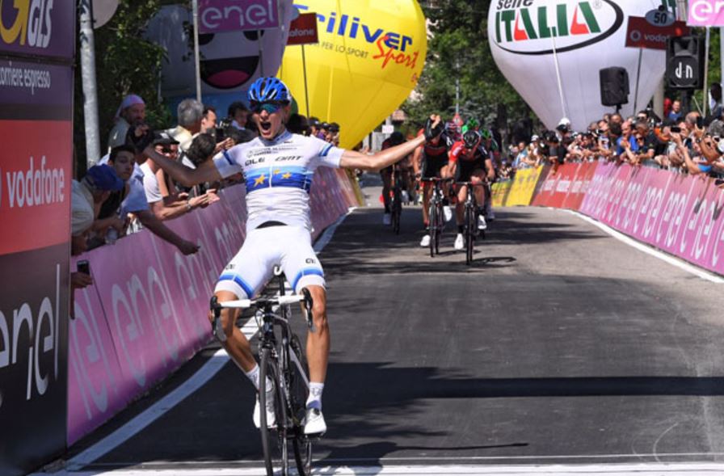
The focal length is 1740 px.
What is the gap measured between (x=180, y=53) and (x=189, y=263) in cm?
1295

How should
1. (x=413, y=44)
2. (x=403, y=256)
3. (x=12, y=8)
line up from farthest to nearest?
(x=413, y=44), (x=403, y=256), (x=12, y=8)

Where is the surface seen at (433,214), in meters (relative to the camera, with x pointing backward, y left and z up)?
(-23.95, -0.99, 0.32)

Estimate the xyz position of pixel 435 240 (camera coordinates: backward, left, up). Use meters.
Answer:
(-24.22, -1.02, -0.03)

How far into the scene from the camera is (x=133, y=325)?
11906mm

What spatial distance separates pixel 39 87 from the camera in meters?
9.34

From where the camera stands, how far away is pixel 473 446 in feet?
32.0

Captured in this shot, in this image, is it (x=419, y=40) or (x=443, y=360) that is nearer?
(x=443, y=360)

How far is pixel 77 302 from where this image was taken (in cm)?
1045

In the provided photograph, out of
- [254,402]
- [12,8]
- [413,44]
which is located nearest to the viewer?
[12,8]

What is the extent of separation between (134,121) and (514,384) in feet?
14.2

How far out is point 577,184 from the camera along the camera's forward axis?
126 ft

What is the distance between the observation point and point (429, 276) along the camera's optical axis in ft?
67.9

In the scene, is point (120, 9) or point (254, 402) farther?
point (120, 9)

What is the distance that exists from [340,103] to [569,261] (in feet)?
95.1

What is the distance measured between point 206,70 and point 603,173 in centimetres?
969

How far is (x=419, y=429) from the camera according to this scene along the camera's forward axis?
10.4 metres

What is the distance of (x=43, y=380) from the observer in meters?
9.38

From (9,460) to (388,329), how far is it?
273 inches

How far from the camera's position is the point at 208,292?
51.1ft

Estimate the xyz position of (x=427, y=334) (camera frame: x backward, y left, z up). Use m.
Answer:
(-15.05, -0.56, -0.83)

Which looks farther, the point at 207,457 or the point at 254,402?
the point at 254,402

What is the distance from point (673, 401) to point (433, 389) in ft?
5.64
